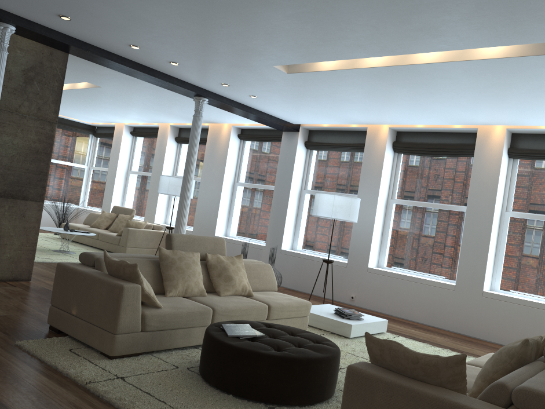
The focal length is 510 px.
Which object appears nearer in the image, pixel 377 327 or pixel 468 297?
pixel 377 327

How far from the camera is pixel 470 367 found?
3798mm

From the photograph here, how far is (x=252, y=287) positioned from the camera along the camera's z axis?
5788mm

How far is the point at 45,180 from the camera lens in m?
6.45

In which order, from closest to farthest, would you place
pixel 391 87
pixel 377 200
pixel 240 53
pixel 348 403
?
pixel 348 403 → pixel 240 53 → pixel 391 87 → pixel 377 200

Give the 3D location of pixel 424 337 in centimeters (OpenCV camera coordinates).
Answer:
(199, 174, 672)

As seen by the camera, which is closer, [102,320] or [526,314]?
[102,320]

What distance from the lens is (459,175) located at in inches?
314

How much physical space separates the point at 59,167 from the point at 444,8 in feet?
40.6

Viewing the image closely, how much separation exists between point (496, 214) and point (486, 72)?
9.52ft

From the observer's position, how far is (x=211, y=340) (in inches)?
145

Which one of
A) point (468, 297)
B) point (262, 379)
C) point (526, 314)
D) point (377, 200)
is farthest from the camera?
point (377, 200)

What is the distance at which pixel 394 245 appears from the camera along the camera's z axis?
8503 mm

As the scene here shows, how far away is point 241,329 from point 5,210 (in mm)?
3779

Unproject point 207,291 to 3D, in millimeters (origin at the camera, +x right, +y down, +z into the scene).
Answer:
(-663, 891, 5259)

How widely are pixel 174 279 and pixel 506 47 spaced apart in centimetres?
369

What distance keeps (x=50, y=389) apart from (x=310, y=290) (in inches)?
245

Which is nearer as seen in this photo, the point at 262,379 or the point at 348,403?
the point at 348,403

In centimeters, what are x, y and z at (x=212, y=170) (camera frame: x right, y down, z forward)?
(-127, -72, 1096)

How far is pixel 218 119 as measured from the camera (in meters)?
10.2

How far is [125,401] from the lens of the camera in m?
3.13

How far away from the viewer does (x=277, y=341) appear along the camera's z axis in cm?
377

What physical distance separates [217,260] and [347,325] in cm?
171
